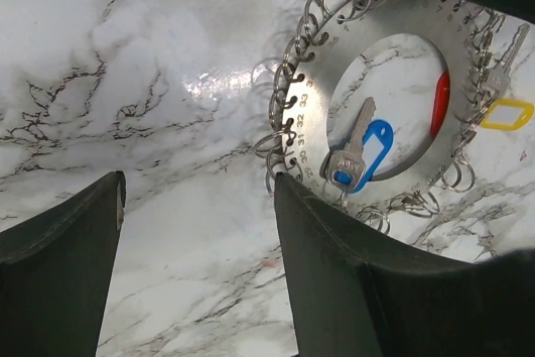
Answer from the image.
Prompt: Quick question: the yellow tag at <509, 114> or the blue tag at <379, 127>, which is closer to the gripper's fingertips?
Response: blue tag

Prompt: Does the claw lie to the right of the silver key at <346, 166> here?
Response: No.

